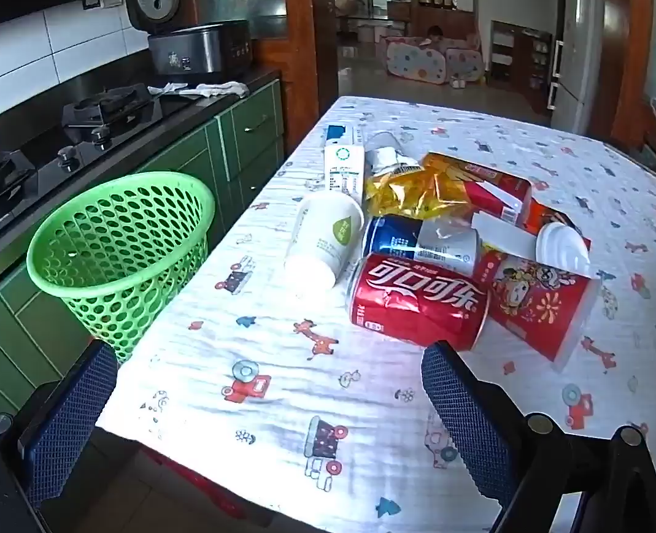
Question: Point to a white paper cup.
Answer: (x=322, y=233)

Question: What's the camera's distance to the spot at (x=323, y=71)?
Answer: about 124.5 cm

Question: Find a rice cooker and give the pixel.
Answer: (x=193, y=37)

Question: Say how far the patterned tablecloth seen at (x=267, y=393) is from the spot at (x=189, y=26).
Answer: about 122.2 cm

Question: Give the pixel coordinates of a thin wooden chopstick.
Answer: I can't spot any thin wooden chopstick.

